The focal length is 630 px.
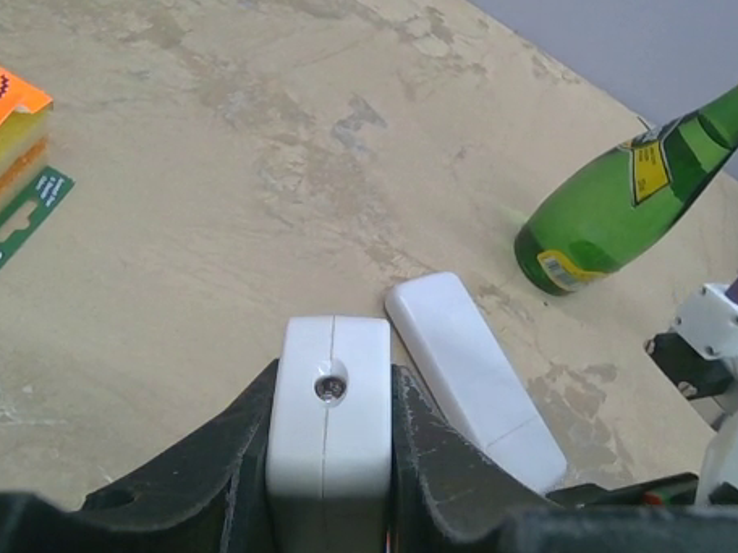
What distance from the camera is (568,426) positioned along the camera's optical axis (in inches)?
15.08

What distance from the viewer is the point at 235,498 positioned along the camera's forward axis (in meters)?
0.08

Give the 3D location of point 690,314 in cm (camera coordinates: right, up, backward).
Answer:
(10.9, -1.3, -21.0)

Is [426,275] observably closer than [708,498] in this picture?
No

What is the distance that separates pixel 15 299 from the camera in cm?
26.2

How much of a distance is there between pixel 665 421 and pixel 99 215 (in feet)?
1.25

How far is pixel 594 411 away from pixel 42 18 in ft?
1.31

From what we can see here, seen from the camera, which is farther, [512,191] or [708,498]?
[512,191]

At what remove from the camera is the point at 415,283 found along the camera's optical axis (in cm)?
35.7

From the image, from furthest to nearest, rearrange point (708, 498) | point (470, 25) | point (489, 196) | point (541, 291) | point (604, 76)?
point (604, 76)
point (470, 25)
point (489, 196)
point (541, 291)
point (708, 498)

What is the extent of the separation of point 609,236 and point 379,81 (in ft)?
0.67

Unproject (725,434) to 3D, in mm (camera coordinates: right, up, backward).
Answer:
(111, -49, -194)

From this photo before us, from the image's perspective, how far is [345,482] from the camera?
0.310 feet

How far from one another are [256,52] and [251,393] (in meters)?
0.35

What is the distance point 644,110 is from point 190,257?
568mm

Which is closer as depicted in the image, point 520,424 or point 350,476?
point 350,476

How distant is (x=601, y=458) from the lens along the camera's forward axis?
382 mm

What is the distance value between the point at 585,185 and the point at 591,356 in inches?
4.68

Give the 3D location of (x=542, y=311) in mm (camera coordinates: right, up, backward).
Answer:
(118, -24, -427)

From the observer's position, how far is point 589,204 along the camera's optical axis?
0.39m

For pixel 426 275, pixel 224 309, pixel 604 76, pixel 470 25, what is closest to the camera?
pixel 224 309

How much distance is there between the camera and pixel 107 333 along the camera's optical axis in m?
0.27

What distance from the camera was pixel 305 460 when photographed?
0.10m
